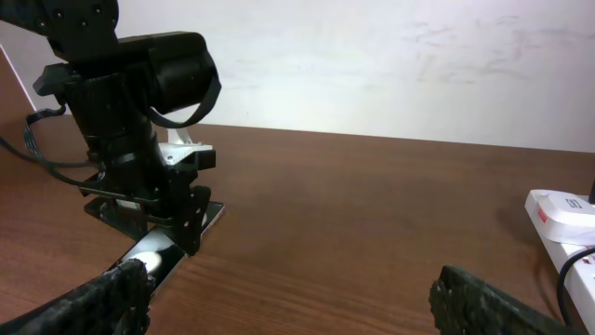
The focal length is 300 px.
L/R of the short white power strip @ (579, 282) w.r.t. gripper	Right
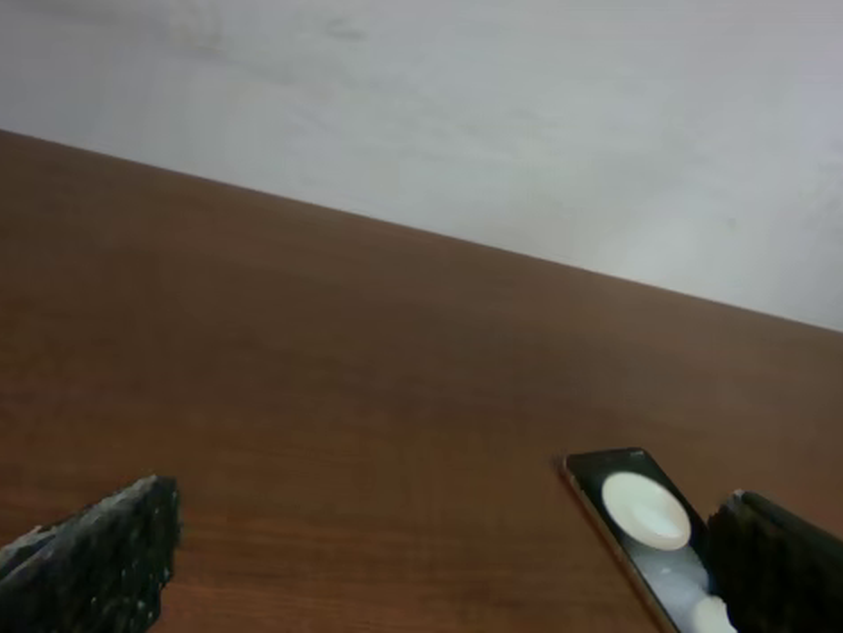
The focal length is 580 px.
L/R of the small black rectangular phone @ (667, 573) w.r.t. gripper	Right
